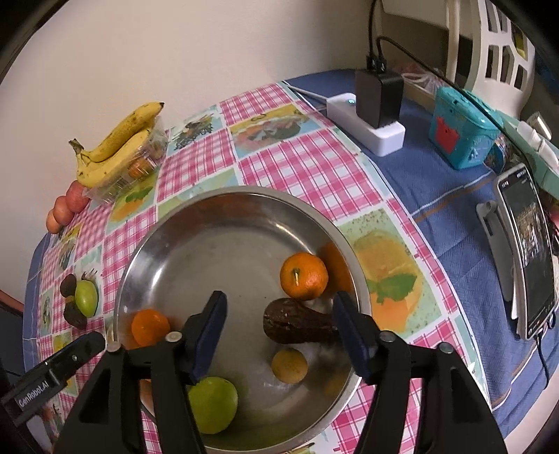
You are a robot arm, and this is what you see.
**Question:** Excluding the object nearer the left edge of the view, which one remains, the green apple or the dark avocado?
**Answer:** the dark avocado

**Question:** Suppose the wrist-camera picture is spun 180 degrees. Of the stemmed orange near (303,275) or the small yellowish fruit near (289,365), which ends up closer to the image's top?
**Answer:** the small yellowish fruit

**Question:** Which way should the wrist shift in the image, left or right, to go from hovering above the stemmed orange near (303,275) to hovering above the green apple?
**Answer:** left

